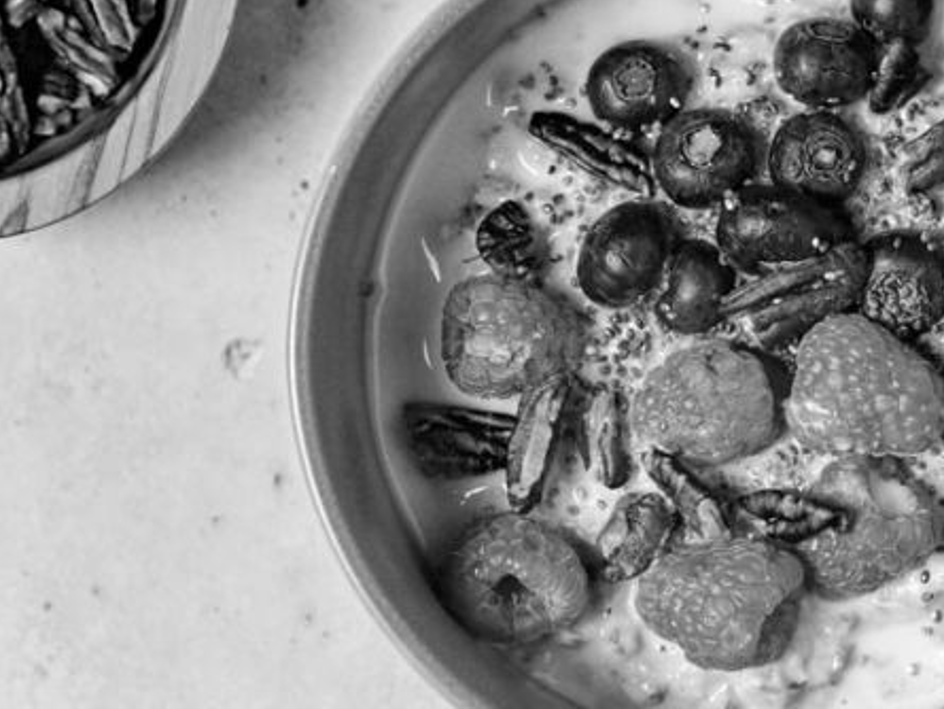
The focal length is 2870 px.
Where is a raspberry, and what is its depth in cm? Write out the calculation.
Pixel: (724, 601)
Edge pixels: (637, 599), (796, 603)
Size in the image = sqrt((796 - 637)**2 + (603 - 599)**2) = 159 px
Real size ~ 2.2 cm
Distance = focal length * real size / size in the image = 2870 * 2.2 / 159 = 39.7 cm
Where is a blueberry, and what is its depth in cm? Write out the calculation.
Pixel: (777, 228)
Edge pixels: (718, 230), (847, 223)
Size in the image = sqrt((847 - 718)**2 + (230 - 223)**2) = 129 px
Real size ~ 1.8 cm
Distance = focal length * real size / size in the image = 2870 * 1.8 / 129 = 40.0 cm
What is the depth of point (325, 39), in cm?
42.4
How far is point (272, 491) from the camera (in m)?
0.43
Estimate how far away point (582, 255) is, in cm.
40.5
